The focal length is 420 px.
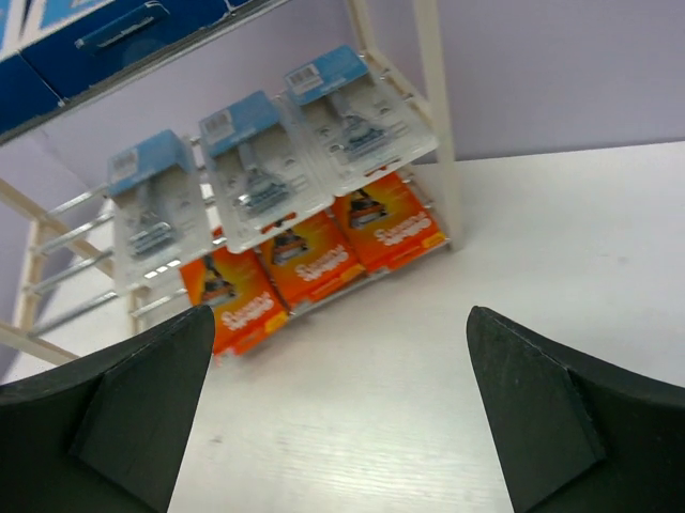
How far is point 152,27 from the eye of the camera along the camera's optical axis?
0.240 meters

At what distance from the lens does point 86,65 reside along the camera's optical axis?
0.791 feet

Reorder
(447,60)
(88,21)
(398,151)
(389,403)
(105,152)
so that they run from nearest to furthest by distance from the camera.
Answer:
(88,21) < (398,151) < (389,403) < (447,60) < (105,152)

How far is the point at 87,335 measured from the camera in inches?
24.97

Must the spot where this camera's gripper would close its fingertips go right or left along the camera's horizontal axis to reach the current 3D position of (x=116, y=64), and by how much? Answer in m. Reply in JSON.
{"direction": "left", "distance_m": 0.130}

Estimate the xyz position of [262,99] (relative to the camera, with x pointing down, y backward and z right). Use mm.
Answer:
(-166, -450, -83)

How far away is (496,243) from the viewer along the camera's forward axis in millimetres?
513

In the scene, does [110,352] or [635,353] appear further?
[635,353]

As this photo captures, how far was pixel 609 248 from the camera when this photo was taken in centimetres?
46.7

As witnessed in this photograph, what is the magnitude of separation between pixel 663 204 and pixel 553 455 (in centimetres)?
51.8

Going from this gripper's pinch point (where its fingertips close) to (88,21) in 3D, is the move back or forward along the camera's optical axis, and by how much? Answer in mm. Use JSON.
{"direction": "forward", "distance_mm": 80}

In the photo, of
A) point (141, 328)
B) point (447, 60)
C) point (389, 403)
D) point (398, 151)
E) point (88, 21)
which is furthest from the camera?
point (141, 328)

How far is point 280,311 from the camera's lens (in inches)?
19.35

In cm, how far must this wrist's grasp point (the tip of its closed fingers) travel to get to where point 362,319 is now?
36.8

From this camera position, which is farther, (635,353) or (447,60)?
(447,60)

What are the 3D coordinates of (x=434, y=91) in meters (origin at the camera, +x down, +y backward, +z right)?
(-0.131, -0.336, 0.075)

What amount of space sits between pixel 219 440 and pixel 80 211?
57.1 centimetres

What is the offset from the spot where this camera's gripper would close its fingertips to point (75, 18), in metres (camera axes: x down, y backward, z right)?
(-0.149, -0.080, -0.143)

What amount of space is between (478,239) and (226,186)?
308 millimetres

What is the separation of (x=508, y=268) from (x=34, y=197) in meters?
0.772

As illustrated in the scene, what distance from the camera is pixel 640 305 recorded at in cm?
42.6

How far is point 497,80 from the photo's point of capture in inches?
19.50

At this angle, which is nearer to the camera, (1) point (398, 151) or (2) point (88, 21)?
(2) point (88, 21)

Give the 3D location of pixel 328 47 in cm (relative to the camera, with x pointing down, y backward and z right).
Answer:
(-25.2, -50.8, -1.5)

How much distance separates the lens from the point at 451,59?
1.593ft

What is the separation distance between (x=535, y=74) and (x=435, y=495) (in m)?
0.461

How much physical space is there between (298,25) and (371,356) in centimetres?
39.6
